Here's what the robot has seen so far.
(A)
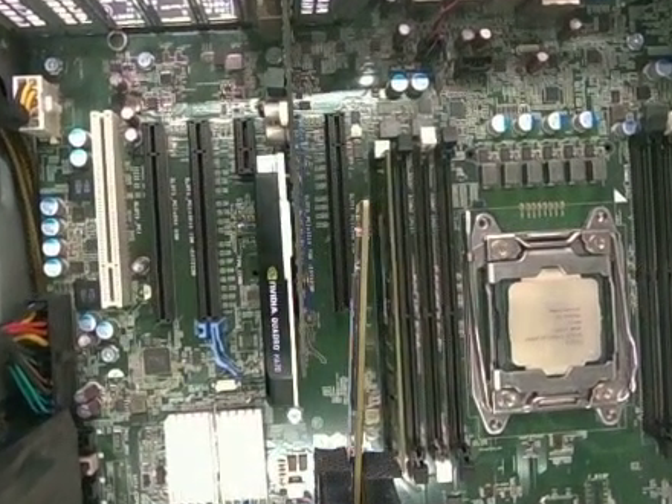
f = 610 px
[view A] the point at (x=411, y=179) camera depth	28.0 centimetres
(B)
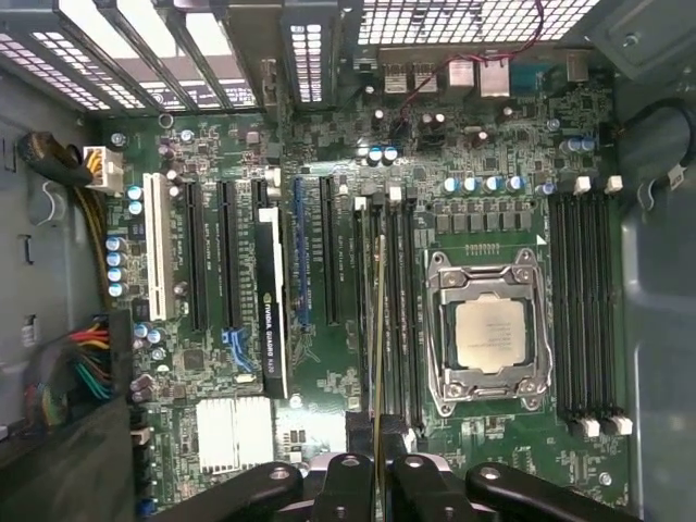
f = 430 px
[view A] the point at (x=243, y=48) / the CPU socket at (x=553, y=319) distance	18.9 centimetres
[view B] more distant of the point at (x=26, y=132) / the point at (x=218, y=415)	The point at (x=218, y=415)
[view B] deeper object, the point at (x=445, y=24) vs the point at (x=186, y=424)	The point at (x=186, y=424)
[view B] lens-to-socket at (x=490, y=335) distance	26.4 centimetres
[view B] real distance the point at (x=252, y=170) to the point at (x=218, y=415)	14.9 centimetres
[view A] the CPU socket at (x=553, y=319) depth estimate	28.1 centimetres
